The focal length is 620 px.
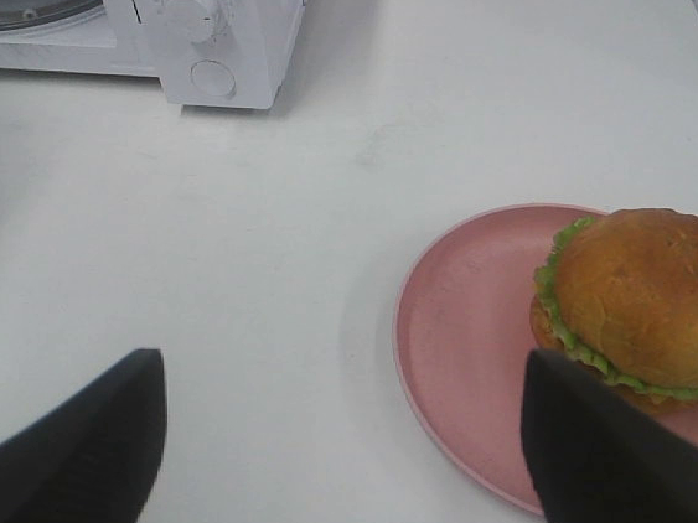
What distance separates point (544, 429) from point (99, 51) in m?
0.492

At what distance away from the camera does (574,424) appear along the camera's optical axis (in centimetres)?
10.1

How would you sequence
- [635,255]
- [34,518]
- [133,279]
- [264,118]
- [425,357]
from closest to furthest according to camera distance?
[34,518] → [635,255] → [425,357] → [133,279] → [264,118]

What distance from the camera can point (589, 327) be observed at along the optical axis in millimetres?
324

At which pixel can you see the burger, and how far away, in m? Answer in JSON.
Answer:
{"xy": [644, 298], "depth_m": 0.311}

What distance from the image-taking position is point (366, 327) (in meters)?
0.409

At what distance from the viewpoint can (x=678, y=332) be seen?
0.305 metres

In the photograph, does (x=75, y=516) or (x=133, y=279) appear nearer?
(x=75, y=516)

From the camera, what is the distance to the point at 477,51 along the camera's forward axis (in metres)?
0.586

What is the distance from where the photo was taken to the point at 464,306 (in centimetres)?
40.8

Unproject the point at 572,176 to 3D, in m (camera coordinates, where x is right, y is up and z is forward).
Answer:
(0.175, 0.067, 0.485)

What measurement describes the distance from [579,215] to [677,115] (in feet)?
0.578

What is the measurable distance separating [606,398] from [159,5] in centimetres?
44.7

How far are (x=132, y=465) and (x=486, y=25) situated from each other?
60.0 centimetres

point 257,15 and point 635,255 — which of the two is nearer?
point 635,255

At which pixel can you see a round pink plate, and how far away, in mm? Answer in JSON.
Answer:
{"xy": [464, 329], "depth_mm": 398}

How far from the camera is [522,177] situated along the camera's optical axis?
19.10 inches

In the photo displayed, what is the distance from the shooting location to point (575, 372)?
0.108 m

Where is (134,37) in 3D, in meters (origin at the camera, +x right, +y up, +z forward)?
(-0.167, 0.175, 0.477)
